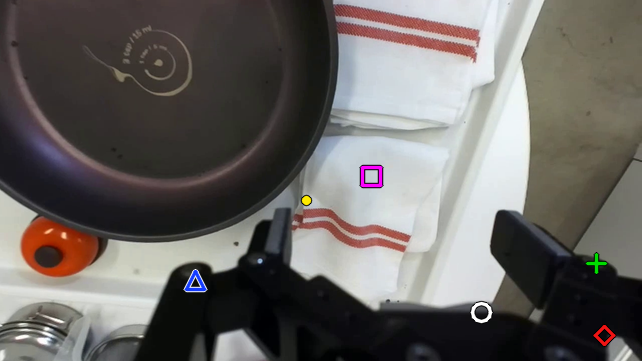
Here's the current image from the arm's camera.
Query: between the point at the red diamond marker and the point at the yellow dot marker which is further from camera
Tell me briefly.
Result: That would be the point at the yellow dot marker.
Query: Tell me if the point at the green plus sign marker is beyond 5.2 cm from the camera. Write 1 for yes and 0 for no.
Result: 1
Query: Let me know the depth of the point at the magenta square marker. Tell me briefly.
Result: 37.6 cm.
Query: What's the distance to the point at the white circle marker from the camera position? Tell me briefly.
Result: Estimated at 9.8 cm.
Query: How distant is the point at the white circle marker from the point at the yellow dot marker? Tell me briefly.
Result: About 29.8 cm.
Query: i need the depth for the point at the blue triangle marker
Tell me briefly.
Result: 10.1 cm or so.
